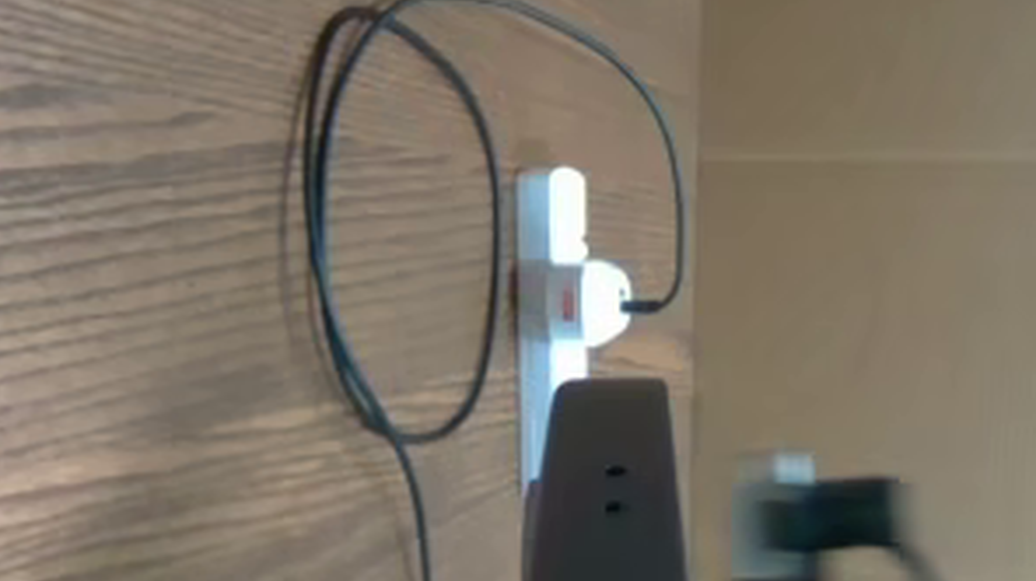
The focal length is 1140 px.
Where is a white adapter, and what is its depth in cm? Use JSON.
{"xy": [575, 288], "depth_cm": 67.7}
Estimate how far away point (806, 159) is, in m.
1.025
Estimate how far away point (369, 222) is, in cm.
53.8
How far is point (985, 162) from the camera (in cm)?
97.4
